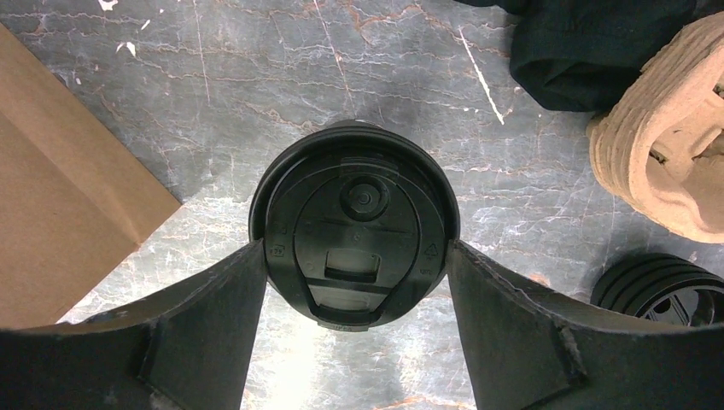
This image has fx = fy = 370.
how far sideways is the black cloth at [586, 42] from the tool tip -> 12.0 centimeters to the right
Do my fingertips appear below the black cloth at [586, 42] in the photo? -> yes
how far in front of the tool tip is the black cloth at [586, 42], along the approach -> 10.6 centimeters
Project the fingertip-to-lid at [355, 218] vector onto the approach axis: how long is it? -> 0.7 centimeters
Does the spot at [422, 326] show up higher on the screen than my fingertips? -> no
